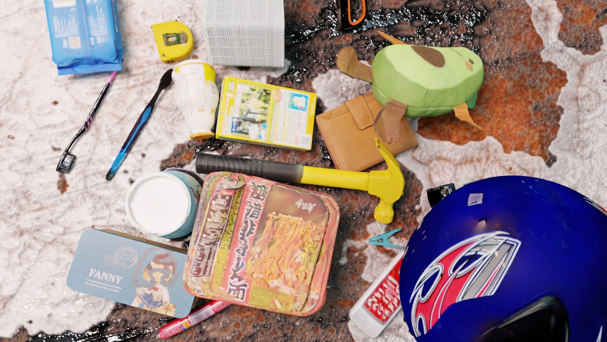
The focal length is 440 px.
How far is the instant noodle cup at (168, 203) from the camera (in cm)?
58.4
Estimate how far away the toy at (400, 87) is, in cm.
62.6
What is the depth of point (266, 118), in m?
0.620
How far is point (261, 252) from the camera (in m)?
0.544
